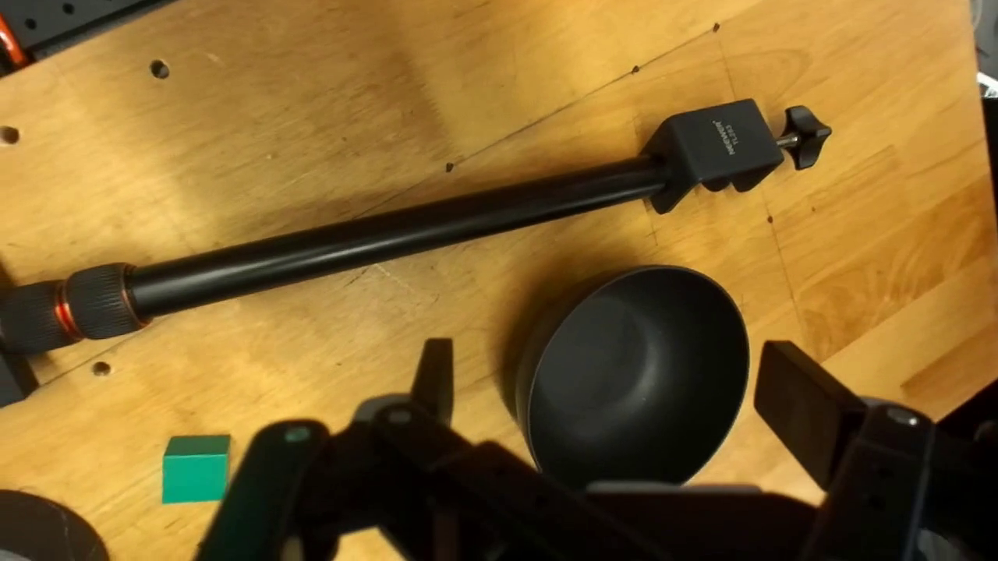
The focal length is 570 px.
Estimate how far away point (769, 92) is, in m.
0.42
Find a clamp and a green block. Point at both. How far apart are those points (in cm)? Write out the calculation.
Clamp: at (398, 233), depth: about 32.5 cm
Green block: at (195, 469), depth: about 33.8 cm
Offset in the image plane: about 18.5 cm
Depth offset = 33.8 - 32.5 = 1.3 cm
Total distance = sqrt(offset in the image plane^2 + depth offset^2) = sqrt(18.5^2 + 1.3^2) = 18.5 cm
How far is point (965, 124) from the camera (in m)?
0.49
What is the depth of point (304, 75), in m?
0.33
